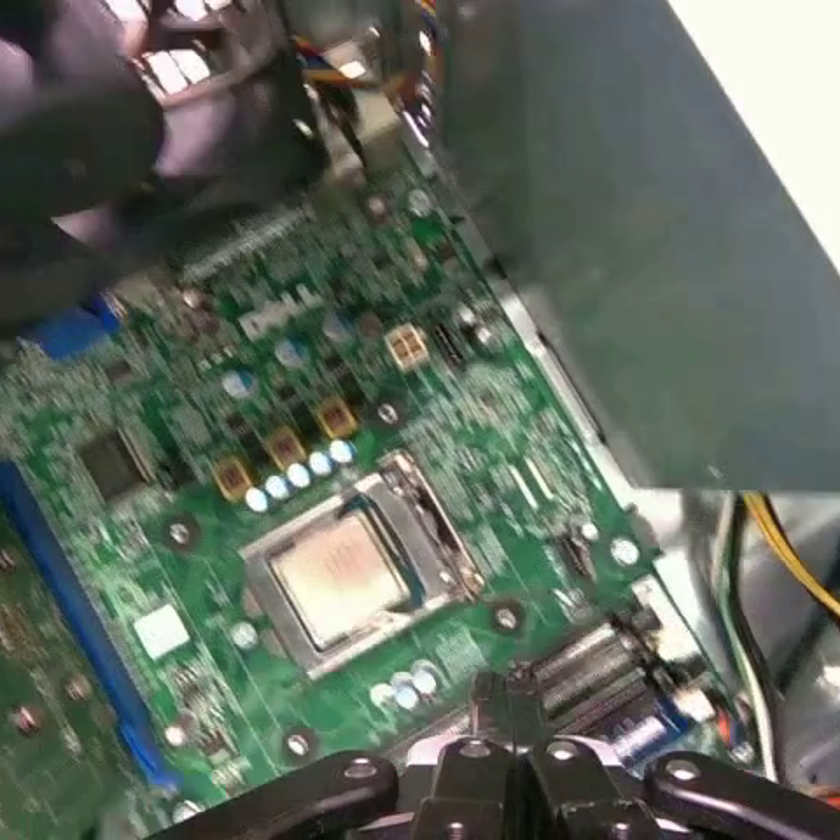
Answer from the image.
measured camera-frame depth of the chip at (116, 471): 22 cm
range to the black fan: 13 cm
